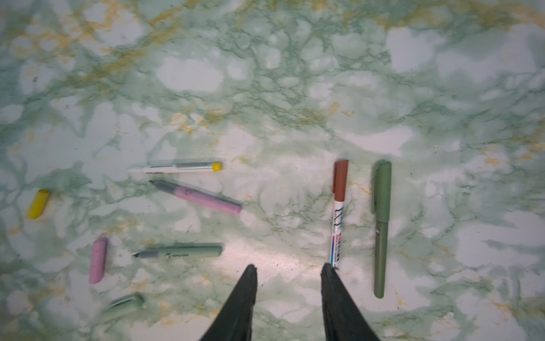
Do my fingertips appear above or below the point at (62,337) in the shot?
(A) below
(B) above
(B) above
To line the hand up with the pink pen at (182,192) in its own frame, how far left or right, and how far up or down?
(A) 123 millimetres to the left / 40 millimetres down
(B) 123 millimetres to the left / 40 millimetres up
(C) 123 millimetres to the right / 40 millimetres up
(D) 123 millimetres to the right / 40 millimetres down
(A) 123 millimetres to the left / 40 millimetres down
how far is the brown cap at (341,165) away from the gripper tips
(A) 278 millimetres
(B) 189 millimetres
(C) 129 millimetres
(C) 129 millimetres
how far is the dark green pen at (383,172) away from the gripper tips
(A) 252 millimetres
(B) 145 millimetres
(B) 145 millimetres
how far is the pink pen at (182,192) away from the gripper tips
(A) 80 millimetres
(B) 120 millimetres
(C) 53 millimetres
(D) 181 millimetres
(D) 181 millimetres
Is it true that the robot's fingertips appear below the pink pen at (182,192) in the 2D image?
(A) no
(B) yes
(B) yes
